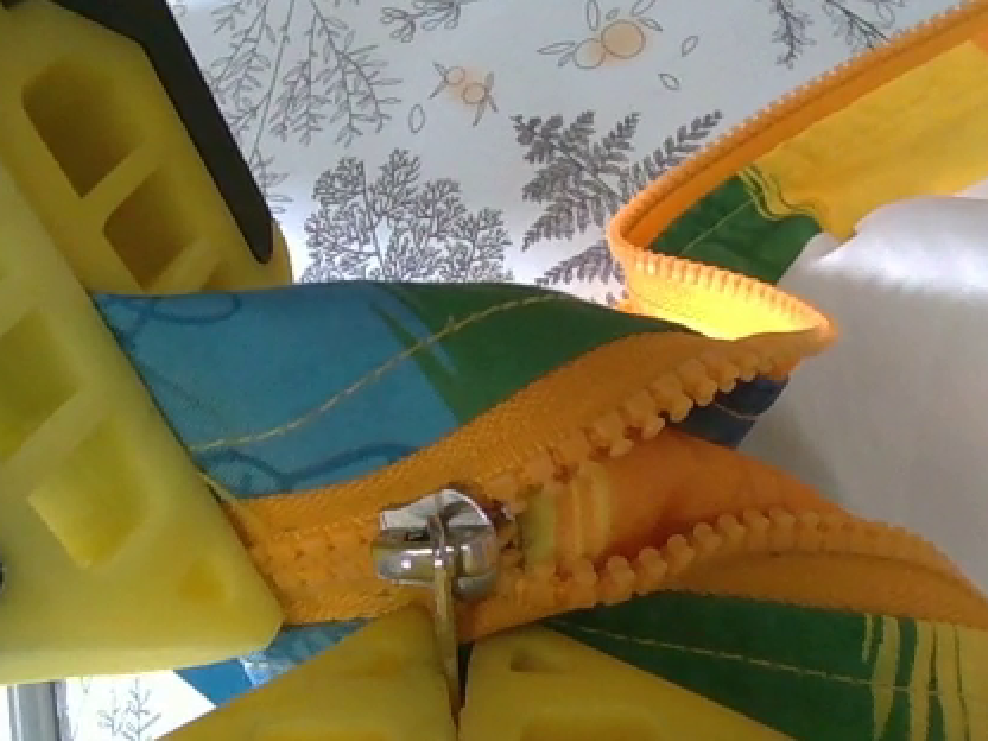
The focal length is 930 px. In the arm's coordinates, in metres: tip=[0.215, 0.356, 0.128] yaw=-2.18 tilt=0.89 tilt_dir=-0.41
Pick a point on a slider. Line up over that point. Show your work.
Slider: at (445, 540)
Spot straight below the gripper: (583, 697)
Error right in the picture ~ 0.003 m
Error up in the picture ~ 0.009 m
Picture right, in the arm's axes = (cos(yaw), sin(yaw)) = (cos(-2.18), sin(-2.18)) = (-0.572, -0.820)
Picture up, in the arm's axes = (-sin(yaw), cos(yaw)) = (0.820, -0.572)
Move = error right * picture right + error up * picture up = 0.003 * (-0.572, -0.820) + 0.009 * (0.820, -0.572) = (0.006, -0.008) m
Goal = tip + move = (0.215, 0.356) + (0.006, -0.008) = (0.221, 0.348) m
Distance to move = sqrt(0.006**2 + (-0.008)**2) = 0.010 m
Lined up before the move (within 0.02 m)? 0.010 < 0.02, so yes
